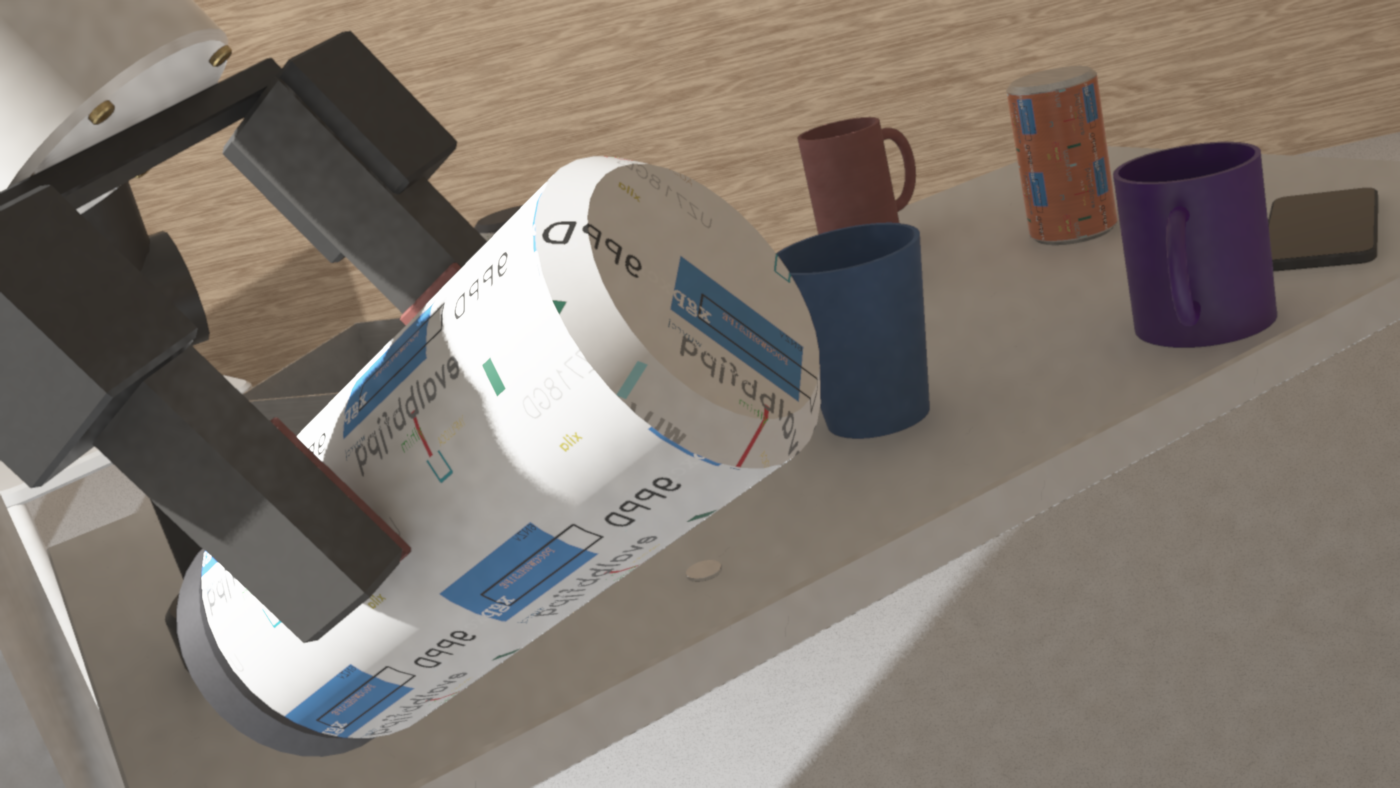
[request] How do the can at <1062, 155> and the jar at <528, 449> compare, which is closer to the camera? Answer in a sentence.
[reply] Comparing the can at <1062, 155> with the jar at <528, 449>, the nearer to the camera is the jar.
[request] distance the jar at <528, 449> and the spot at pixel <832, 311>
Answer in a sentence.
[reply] The distance from the jar at <528, 449> to the spot at pixel <832, 311> is 55.2 cm.
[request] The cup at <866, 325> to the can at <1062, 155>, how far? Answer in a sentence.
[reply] The distance of the cup at <866, 325> from the can at <1062, 155> is about 33.6 cm.
